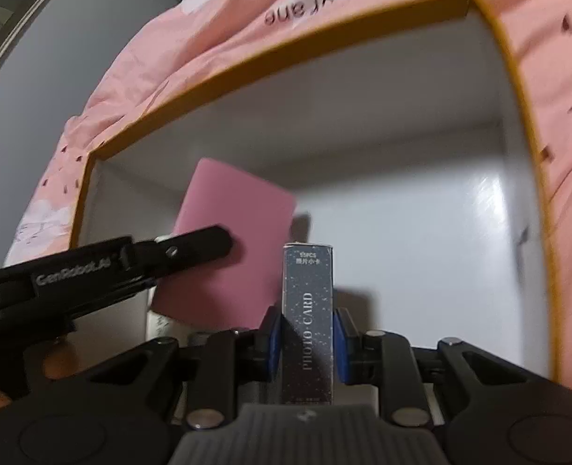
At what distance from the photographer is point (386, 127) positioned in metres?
0.193

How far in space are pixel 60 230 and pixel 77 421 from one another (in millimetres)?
411

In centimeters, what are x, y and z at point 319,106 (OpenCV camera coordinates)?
(1.8, -7.1, 18.1)

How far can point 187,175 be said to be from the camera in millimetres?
273

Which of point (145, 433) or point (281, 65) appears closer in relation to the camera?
point (145, 433)

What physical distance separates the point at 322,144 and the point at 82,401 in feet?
0.667

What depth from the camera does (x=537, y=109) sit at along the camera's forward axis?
0.154m

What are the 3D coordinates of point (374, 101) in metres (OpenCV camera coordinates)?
(0.047, -0.071, 0.170)

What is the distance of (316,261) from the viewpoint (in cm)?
13.2

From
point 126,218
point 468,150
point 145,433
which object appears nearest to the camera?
point 145,433

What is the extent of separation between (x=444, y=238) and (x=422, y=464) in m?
0.164

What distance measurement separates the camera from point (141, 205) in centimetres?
27.2

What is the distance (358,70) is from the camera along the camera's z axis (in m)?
0.147

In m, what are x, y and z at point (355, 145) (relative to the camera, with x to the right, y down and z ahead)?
(0.046, -0.058, 0.219)

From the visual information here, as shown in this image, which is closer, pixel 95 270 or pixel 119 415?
pixel 119 415

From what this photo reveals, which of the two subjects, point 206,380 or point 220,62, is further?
point 220,62

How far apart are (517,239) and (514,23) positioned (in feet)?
0.503

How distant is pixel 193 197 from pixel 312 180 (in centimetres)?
9.8

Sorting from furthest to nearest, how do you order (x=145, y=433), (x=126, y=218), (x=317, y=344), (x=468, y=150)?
(x=126, y=218)
(x=468, y=150)
(x=317, y=344)
(x=145, y=433)

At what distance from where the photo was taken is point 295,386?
11.6 centimetres

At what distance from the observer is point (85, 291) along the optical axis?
0.119 metres

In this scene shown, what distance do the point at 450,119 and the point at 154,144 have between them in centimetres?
19.5

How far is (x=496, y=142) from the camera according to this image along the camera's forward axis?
0.169 meters
